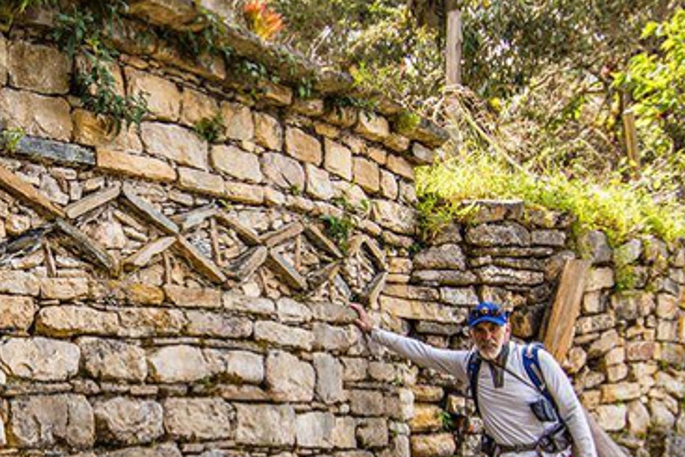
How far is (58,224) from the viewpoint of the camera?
3.97m

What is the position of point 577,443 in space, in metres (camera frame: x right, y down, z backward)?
(1.34, 1.24, -5.26)

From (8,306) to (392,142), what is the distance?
3.27 meters

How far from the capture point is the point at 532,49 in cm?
1610

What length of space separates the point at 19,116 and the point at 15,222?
49 cm

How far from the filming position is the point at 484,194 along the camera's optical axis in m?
6.83

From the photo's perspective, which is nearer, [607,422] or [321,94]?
[321,94]

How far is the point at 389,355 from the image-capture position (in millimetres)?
5913

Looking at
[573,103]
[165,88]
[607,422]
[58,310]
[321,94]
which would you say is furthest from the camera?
[573,103]

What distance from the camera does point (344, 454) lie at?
5.26 meters

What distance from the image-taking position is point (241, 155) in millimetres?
5006

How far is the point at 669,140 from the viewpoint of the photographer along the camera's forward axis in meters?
15.2

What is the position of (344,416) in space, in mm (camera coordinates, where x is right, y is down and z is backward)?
(6, 1136, -5350)

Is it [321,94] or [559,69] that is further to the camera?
[559,69]

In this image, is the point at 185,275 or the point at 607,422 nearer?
the point at 185,275

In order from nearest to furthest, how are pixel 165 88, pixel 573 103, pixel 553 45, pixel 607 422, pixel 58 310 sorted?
pixel 58 310
pixel 165 88
pixel 607 422
pixel 573 103
pixel 553 45

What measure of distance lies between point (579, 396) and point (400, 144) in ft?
7.68

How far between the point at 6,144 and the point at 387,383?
298cm

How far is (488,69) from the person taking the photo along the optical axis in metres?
15.8

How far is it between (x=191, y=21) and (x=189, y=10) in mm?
116

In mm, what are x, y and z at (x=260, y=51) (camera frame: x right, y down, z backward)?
(-463, -982, -4976)

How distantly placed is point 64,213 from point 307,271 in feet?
5.80

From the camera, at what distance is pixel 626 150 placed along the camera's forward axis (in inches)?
560
